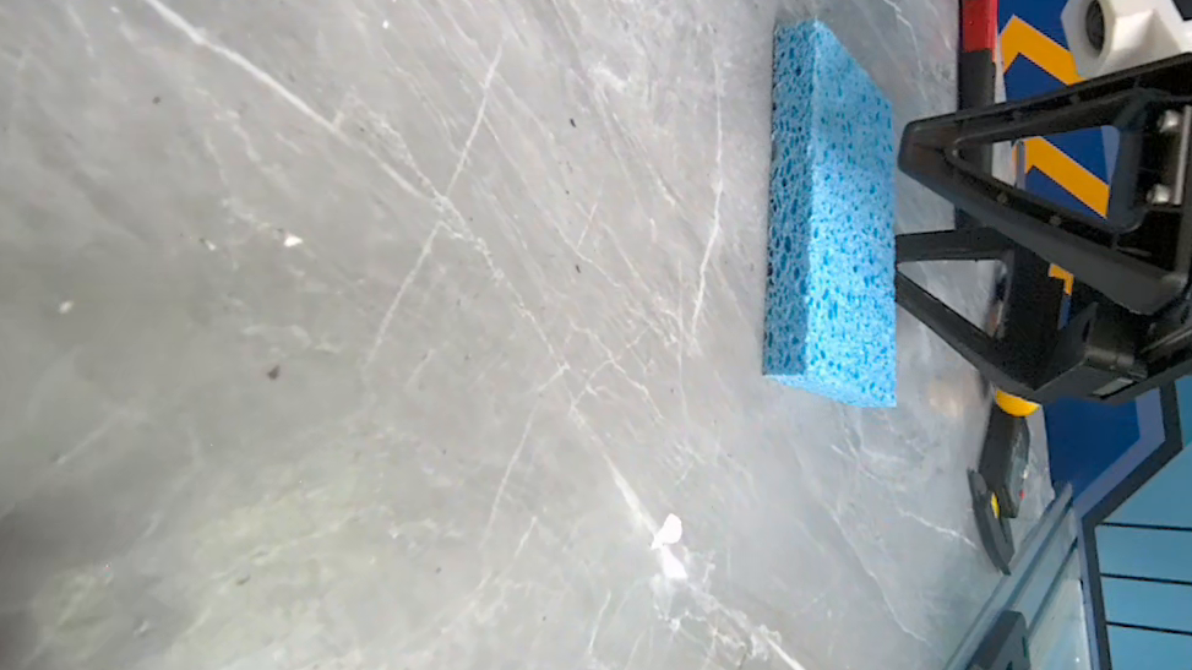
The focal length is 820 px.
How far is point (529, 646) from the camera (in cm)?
17.6
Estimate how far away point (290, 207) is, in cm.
14.2
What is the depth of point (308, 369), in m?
0.142
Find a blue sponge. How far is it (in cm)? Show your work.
Position in the image: (833, 116)
Opposite edges: (829, 397), (831, 31)
Span in pixels = sqrt((831 - 829)^2 + (397 - 31)^2) = 366 px
True span: about 12.4 cm
Distance = focal length * true span / span in pixels = 820 * 12.4 / 366 = 27.8 cm
